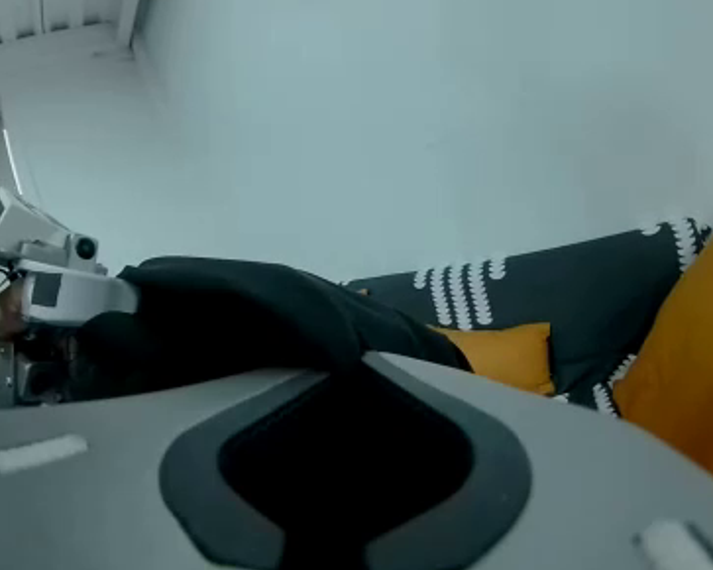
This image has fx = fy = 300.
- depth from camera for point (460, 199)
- 90.1 centimetres from the camera.
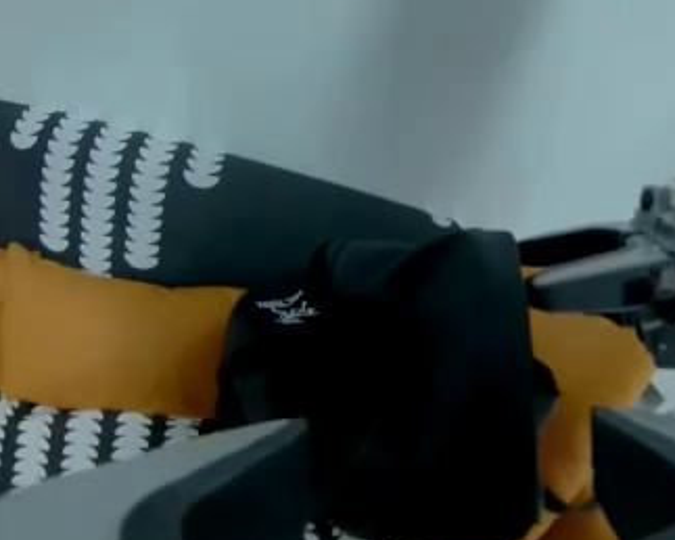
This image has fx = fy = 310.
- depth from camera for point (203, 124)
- 49.2 centimetres from the camera.
